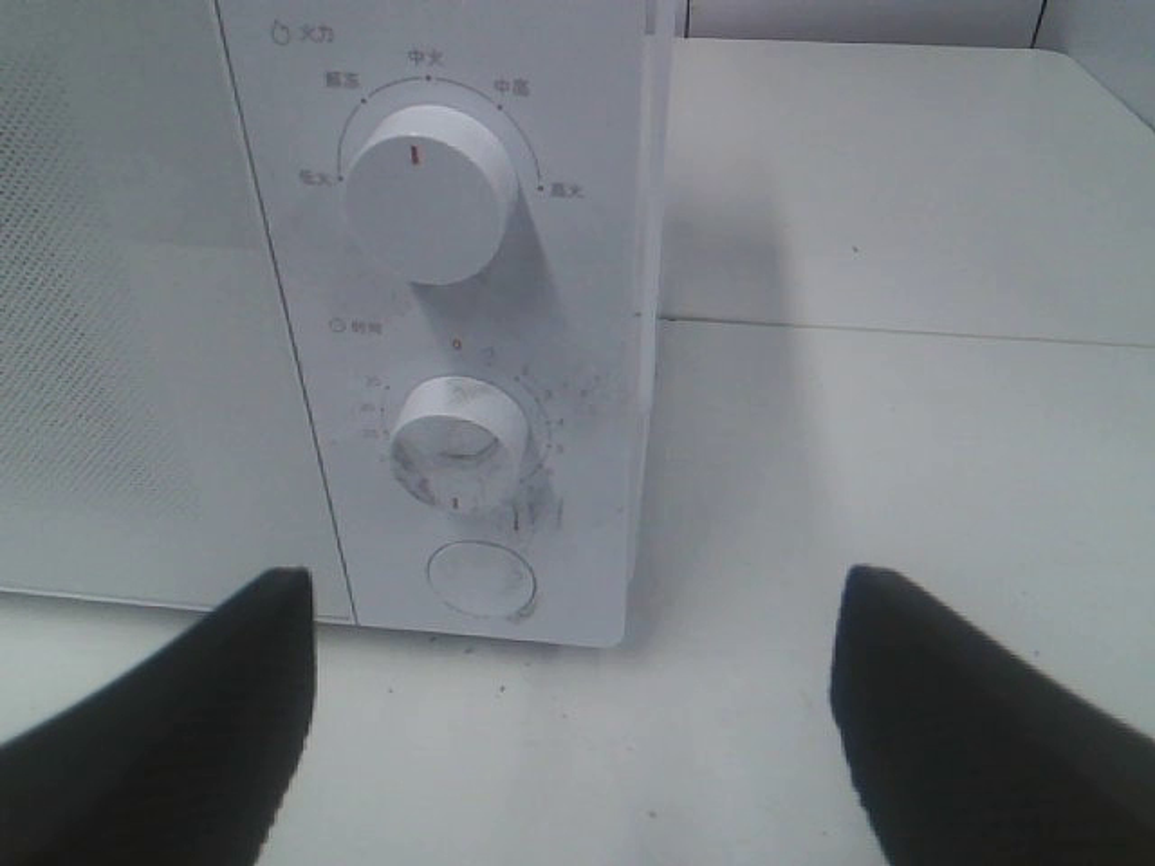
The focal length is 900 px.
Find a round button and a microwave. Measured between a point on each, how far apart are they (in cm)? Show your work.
Round button: at (479, 578), depth ≈ 29.3 cm
Microwave: at (331, 248), depth ≈ 22.8 cm
Difference across the image ≈ 10.1 cm
Depth difference = 29.3 - 22.8 = 6.5 cm
Total distance = sqrt(difference across the image^2 + depth difference^2) = sqrt(10.1^2 + 6.5^2) = 12.0 cm
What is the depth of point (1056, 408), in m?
0.450
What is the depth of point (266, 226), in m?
0.227
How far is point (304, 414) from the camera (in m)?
0.262
